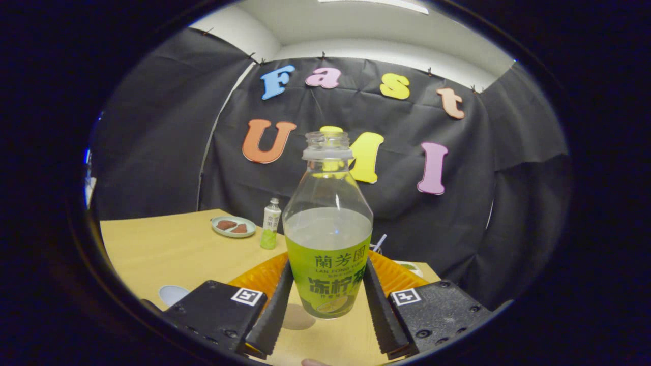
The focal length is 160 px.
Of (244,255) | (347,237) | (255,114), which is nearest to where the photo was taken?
(347,237)

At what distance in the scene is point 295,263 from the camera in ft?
0.34

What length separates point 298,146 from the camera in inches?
32.16

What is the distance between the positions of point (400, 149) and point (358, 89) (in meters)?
0.48

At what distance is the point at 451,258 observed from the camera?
0.60 meters

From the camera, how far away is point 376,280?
92 millimetres

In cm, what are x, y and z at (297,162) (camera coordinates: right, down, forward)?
(-16.6, -13.6, 81.3)

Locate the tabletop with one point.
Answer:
(168, 249)

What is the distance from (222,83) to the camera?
2.424 feet

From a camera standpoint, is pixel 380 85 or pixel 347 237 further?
pixel 380 85

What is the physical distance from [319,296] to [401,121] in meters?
0.90

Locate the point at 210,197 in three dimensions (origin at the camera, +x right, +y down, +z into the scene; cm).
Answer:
(-79.4, 8.9, 86.9)

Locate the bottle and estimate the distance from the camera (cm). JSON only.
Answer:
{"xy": [328, 254], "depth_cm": 9.0}

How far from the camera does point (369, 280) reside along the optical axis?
0.10 m

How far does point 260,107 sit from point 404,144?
0.90 m

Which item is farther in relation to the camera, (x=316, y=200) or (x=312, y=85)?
(x=312, y=85)

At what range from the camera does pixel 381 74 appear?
77.0 centimetres

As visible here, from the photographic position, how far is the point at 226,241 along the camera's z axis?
501 millimetres

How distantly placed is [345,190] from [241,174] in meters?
0.91
